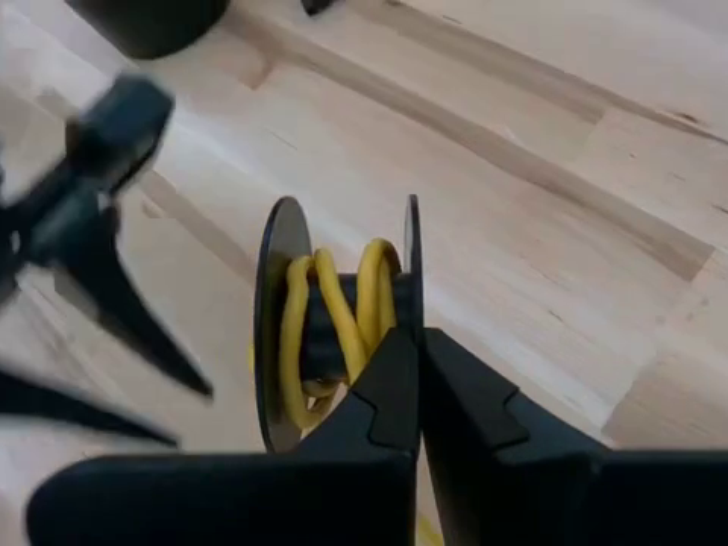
Input: Roughly how far is the spot at pixel (122,249) from the spot at pixel (472,214) in the actual scene?
Output: 0.202m.
Input: Has the spot at pixel (652,305) got more than 0.08m of space between it and the camera? Return a boolean.
Output: True
Input: Going by depth from the camera, is the spot at pixel (458,389) the nearer one relative to the spot at pixel (472,214)? Return a boolean.
Output: True
Input: Estimate the camera's range to the spot at pixel (613,445).
Output: 0.188m.
Input: Checking: how far is the spot at pixel (202,184) from the spot at pixel (555,351)?
Output: 0.208m.
